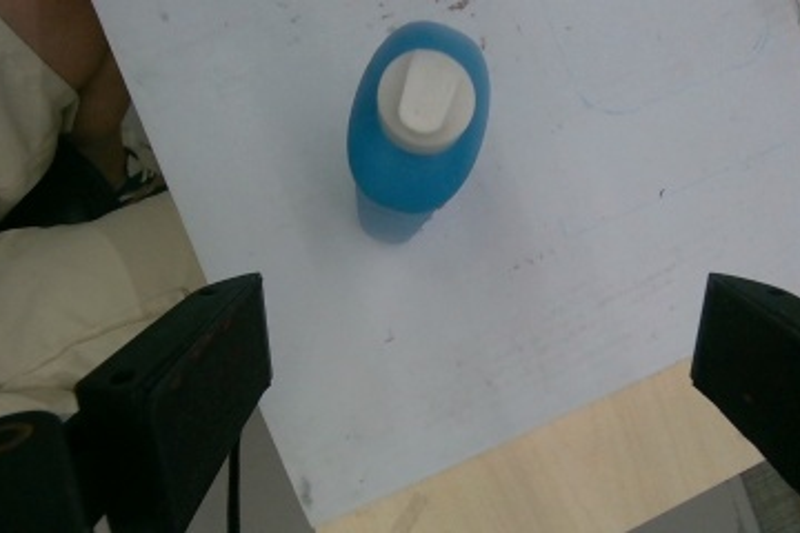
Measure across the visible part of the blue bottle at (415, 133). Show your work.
True span ≈ 4.9 cm
Endpoints: (352, 117), (479, 149)
Span in the image = √((479 - 352)² + (149 - 117)²) = 131 px
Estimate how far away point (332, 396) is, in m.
0.34
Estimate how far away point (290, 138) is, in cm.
33.7
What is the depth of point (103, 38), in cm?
41.2
